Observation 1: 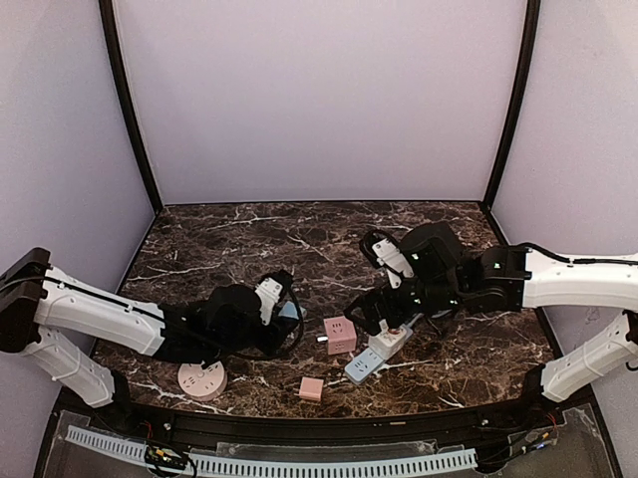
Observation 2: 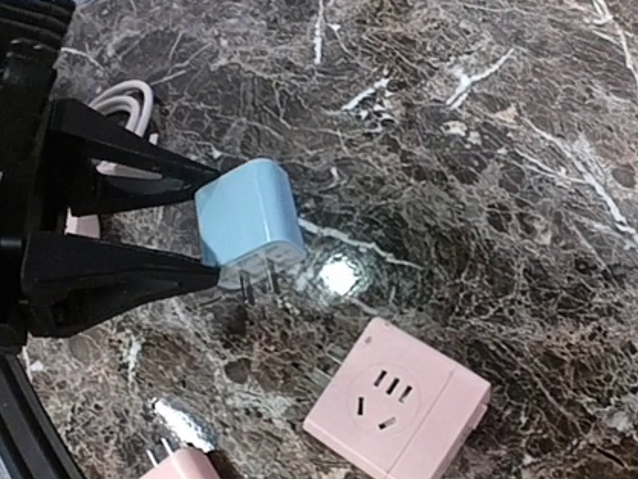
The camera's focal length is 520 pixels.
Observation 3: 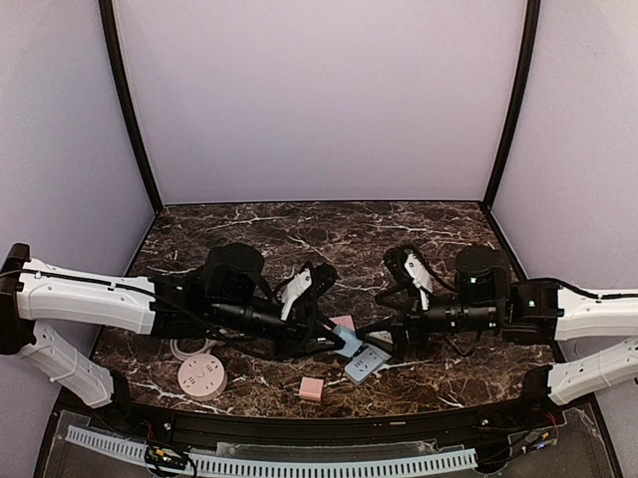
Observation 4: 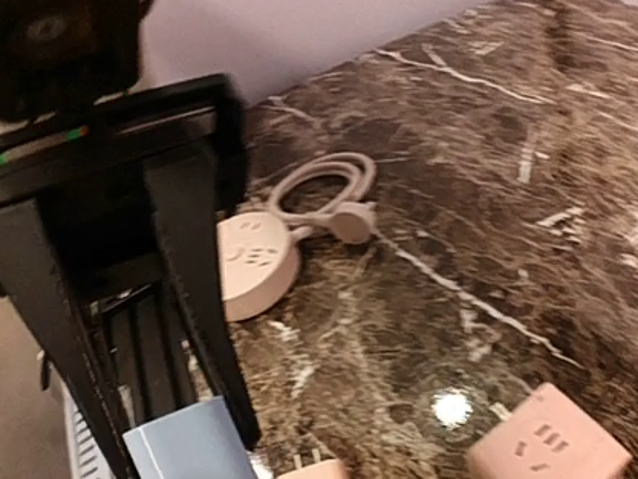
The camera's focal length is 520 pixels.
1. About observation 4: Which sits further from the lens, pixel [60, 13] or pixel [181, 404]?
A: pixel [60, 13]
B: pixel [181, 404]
B
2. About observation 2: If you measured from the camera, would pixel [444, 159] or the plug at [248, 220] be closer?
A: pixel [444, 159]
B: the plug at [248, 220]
B
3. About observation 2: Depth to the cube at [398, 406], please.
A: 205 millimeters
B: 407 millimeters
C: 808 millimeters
A
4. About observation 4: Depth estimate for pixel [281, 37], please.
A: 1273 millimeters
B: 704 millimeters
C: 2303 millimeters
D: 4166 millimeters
B
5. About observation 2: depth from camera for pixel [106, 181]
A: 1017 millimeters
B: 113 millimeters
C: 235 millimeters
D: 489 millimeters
C
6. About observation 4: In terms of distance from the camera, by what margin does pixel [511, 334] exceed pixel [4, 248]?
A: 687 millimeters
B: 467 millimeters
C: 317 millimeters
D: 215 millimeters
D
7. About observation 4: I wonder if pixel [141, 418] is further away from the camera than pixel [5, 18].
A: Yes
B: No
A
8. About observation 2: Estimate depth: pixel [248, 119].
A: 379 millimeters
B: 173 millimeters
A
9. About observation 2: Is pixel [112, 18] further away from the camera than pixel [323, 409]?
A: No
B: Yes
B
